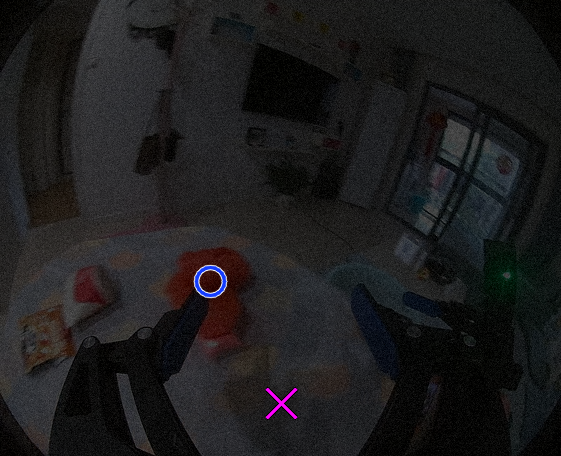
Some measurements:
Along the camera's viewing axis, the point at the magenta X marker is 0.17 metres out.
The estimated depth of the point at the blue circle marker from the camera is 0.24 metres.
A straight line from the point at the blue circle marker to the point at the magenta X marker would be 0.16 metres long.
